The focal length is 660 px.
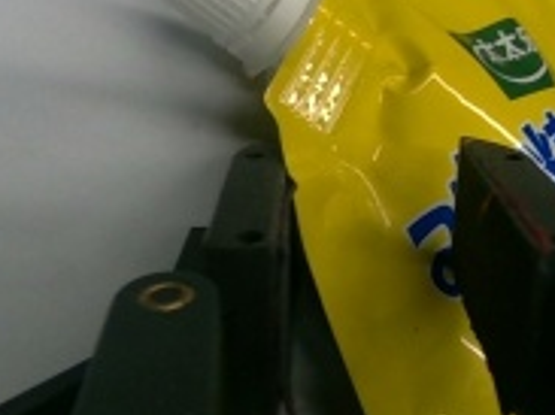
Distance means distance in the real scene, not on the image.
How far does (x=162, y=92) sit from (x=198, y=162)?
0.046ft

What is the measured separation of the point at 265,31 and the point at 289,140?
0.016m

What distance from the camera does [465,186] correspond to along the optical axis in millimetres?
90

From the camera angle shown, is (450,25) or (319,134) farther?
(450,25)

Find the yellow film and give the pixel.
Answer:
(377,177)

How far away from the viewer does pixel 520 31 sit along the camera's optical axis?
5.13 inches

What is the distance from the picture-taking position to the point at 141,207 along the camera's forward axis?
105mm

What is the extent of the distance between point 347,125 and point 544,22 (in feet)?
0.272

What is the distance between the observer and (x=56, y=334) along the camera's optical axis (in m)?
0.093

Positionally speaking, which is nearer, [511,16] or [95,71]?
[95,71]

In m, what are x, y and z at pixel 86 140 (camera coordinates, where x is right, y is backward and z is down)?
(-0.030, -0.105, -0.011)

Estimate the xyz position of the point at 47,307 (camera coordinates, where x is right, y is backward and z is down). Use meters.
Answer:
(-0.031, -0.093, 0.014)

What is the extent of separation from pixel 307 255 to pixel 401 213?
0.016m

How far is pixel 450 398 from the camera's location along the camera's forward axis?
8.6 centimetres

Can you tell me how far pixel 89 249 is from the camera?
0.324 ft

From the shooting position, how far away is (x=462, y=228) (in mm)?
91

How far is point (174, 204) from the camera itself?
108 millimetres

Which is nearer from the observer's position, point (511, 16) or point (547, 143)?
point (547, 143)
